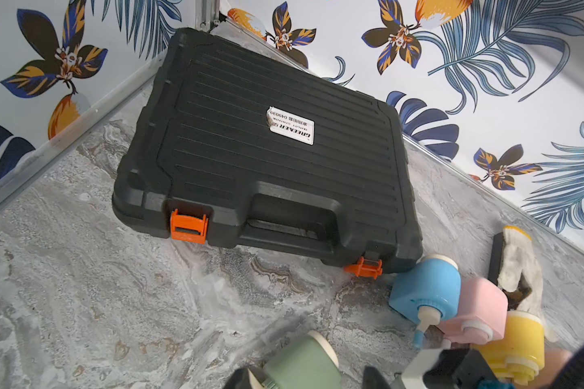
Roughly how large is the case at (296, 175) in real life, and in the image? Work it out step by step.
True size ≈ 35.1 cm
Opposite edges: (138, 120), (416, 218)
Size in the image = √((416 - 138)² + (218 - 120)²) = 295 px
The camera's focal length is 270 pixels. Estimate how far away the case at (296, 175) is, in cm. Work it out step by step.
Depth = focal length × true size / size in the image = 270 × 35.1 / 295 = 32.1 cm
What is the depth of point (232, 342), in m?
0.30
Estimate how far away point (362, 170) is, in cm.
37.4
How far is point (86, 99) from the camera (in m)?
0.38
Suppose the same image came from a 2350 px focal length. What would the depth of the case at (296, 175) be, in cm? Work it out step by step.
Depth = focal length × true size / size in the image = 2350 × 35.1 / 295 = 279.6 cm
